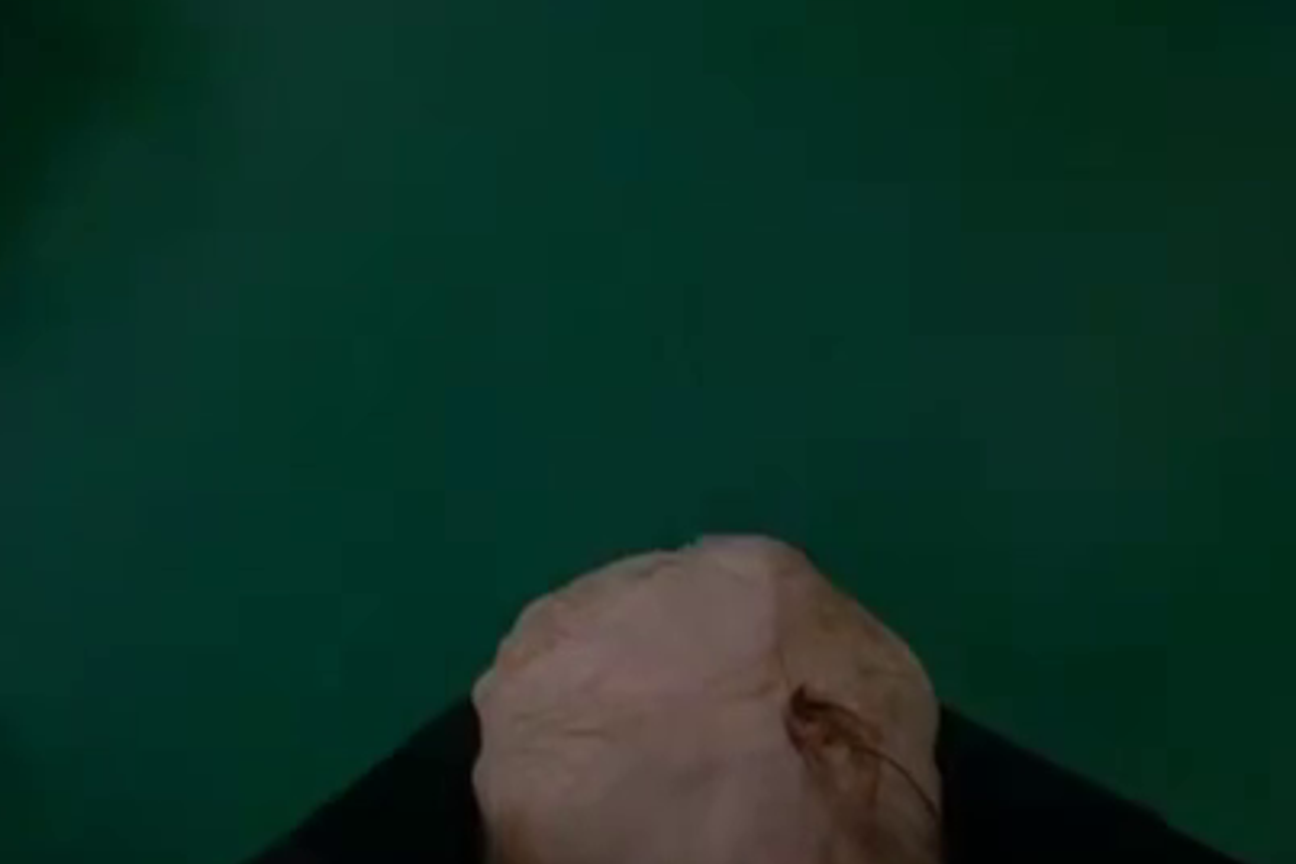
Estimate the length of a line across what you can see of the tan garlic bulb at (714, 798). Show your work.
Physical span ~ 3.8 cm
Endpoints: (482, 808), (939, 789)
Span in pixels = sqrt((939 - 482)**2 + (808 - 789)**2) = 457 px
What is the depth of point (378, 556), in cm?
24.0
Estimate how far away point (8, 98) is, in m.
0.26
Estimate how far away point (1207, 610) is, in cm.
20.5
